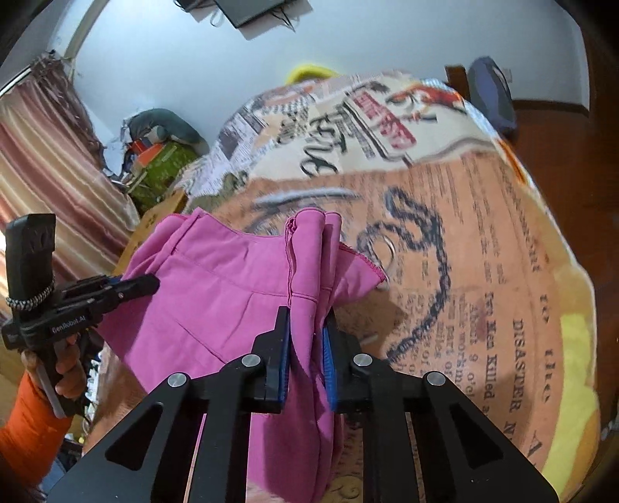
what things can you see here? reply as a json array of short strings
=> ["pink garment", "bed with printed cover", "black gripper", "striped curtain", "dark backpack", "person's hand", "wall"]
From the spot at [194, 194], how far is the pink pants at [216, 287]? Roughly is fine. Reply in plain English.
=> The direct distance between the spot at [194, 194] and the pink pants at [216, 287] works out to 55 centimeters.
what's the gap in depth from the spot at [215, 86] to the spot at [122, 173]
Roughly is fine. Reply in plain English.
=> Along the optical axis, the spot at [122, 173] is offset behind the spot at [215, 86] by 22 centimeters.
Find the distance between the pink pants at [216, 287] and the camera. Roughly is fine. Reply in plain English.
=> The z-distance from the camera to the pink pants at [216, 287] is 17 centimeters.
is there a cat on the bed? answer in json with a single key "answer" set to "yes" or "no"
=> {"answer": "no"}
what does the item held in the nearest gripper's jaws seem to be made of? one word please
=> fabric
